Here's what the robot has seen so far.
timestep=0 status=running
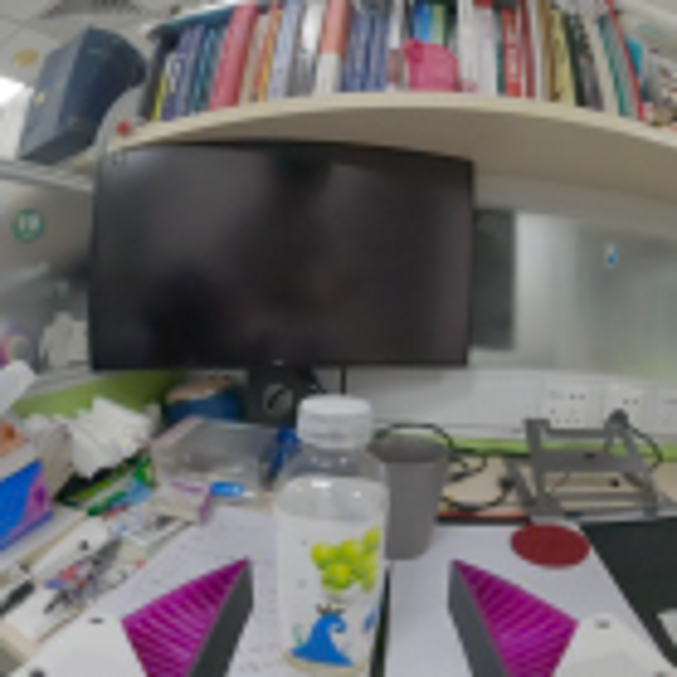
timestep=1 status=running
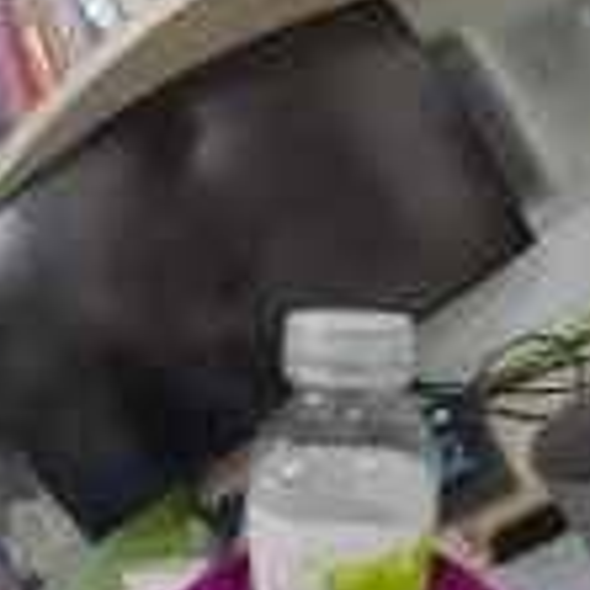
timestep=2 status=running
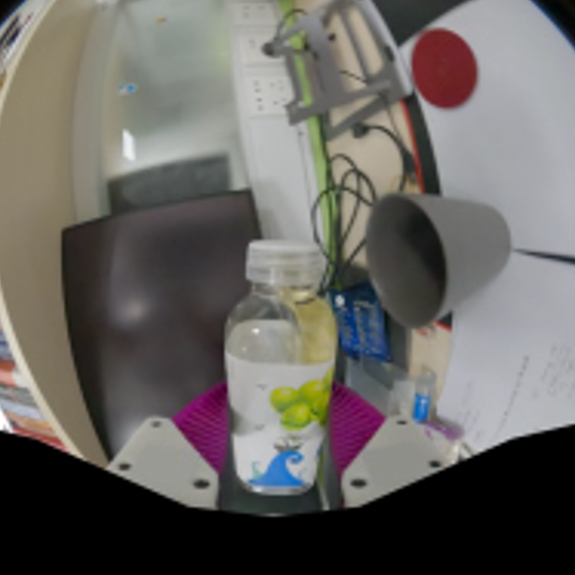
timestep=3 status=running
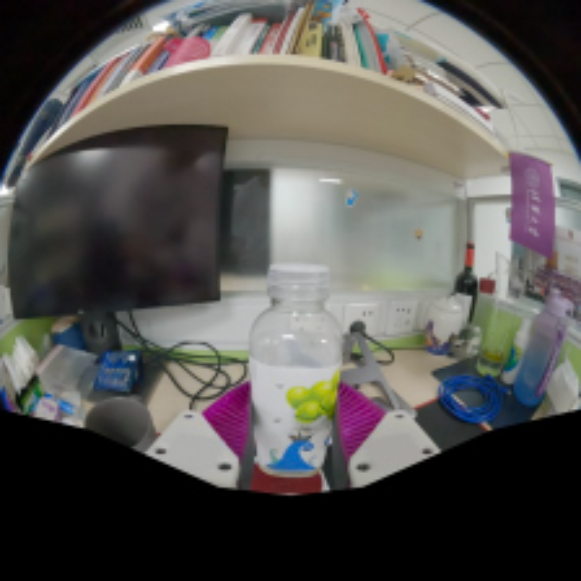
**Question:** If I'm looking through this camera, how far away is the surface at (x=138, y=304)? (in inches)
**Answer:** roughly 12.5 inches

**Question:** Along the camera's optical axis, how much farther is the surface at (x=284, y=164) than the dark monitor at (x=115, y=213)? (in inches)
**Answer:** roughly 5.8 inches

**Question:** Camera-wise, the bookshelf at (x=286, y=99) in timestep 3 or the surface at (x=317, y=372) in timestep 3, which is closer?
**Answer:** the surface at (x=317, y=372) in timestep 3

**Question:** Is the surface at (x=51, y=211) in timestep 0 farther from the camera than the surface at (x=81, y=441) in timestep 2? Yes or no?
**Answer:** yes

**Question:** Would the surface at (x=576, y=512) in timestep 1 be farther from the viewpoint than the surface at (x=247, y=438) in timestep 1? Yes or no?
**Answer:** no

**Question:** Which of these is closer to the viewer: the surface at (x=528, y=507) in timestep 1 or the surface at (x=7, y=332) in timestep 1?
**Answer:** the surface at (x=528, y=507) in timestep 1

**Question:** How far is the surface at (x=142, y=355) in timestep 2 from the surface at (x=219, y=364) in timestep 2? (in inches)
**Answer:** roughly 4.3 inches

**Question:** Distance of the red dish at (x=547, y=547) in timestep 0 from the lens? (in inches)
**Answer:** roughly 13.7 inches

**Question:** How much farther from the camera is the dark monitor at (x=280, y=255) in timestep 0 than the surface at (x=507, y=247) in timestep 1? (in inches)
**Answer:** 5.2 inches

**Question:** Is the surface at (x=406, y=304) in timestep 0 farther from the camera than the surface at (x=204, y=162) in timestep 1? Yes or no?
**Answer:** yes

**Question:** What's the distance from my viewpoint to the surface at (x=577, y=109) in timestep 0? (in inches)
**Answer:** roughly 14.8 inches

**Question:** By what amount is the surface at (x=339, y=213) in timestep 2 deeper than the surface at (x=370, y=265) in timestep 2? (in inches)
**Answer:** roughly 9.4 inches

